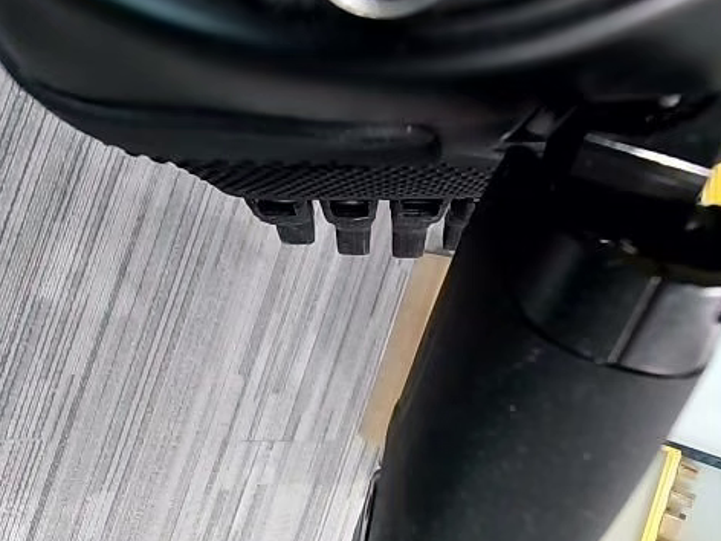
Give me the range from the camera to the point at (588, 462). I need it in centimetres. 7.1 centimetres
The point at (371, 378) or the point at (151, 193): which one is nearer the camera? the point at (151, 193)
How far away does the point at (622, 477) sit from the point where this was shot, in centimetres? 7.2 centimetres
camera distance: the point at (58, 156) less than the point at (80, 483)? yes
I need the actual distance from the point at (622, 477) to the point at (371, 378), not the on-screen one. I need it in centimetres. 112.9 centimetres
Can you tell how far the point at (504, 425) is from the camera, in centimetres? 7.3 centimetres
Q: distance between the point at (151, 193) and the point at (80, 483), in centimetres? 43.8 centimetres
How far apart are the point at (504, 425) and the point at (588, 462) in real space, point to point, in centimetres? 1.4 centimetres
